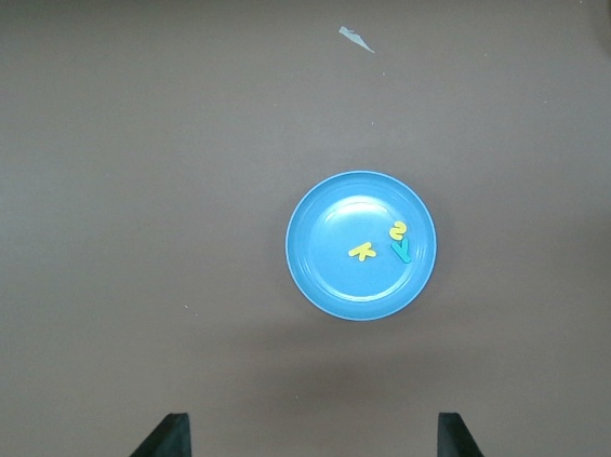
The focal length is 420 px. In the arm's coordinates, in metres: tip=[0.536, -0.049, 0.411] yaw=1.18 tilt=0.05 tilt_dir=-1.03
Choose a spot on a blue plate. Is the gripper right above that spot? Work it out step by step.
Blue plate: at (361, 238)
Where the gripper would land: (343, 271)
Offset right in the picture ≈ 0.025 m
Offset up in the picture ≈ 0.045 m
Picture right, in the arm's axes = (cos(yaw), sin(yaw)) = (cos(1.18), sin(1.18)) = (0.381, 0.925)
Picture up, in the arm's axes = (-sin(yaw), cos(yaw)) = (-0.925, 0.381)
Move = offset right × picture right + offset up × picture up = 0.025 × (0.381, 0.925) + 0.045 × (-0.925, 0.381) = (-0.032, 0.040) m
New position = tip + move = (0.536, -0.049) + (-0.032, 0.040) = (0.504, -0.009) m
Length of the move = √((-0.032)² + 0.040²) = 0.051 m
Lined up (within 0.02 m)? 0.051 ≥ 0.02, so no
